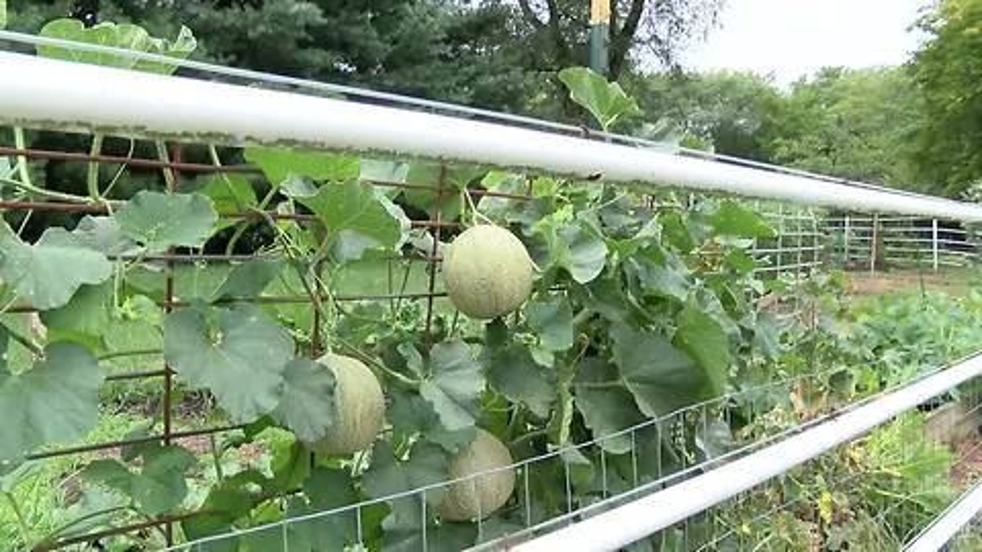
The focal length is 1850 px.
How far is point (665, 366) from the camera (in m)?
3.38
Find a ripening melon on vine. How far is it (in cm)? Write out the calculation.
Pixel: (352, 407)
Edge pixels: (348, 452), (354, 358)
Size in the image = sqrt((354 - 348)^2 + (452 - 358)^2) = 94 px
Real size ≈ 14.1 cm
Distance from the camera = focal length * real size / size in the image = 1850 * 14.1 / 94 = 277.5 cm
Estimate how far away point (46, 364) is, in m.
2.38
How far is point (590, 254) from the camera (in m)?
3.20
